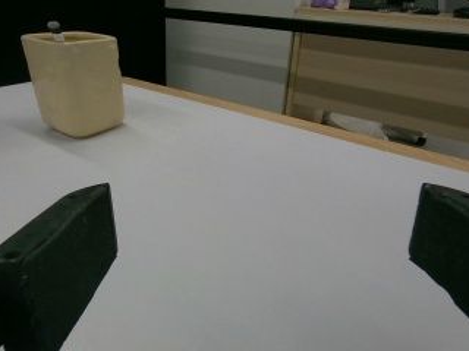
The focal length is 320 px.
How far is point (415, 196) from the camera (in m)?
0.303
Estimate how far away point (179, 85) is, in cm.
186.1
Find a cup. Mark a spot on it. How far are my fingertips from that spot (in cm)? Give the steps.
Where the fingertips would meet: pixel (259, 193), depth: about 11.2 cm
Cup: pixel (76, 82), depth: about 34.8 cm
Forward = object depth - fingertip depth = 34.8 - 11.2 = 23.6 cm
Right of the fingertips: about -18.1 cm
Down from the fingertips: about -10.8 cm
Distance = sqrt(forward^2 + right^2 + down^2) = sqrt(23.6^2 + (-18.1)^2 + (-10.8)^2) = 31.6 cm
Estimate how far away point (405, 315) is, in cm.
18.7
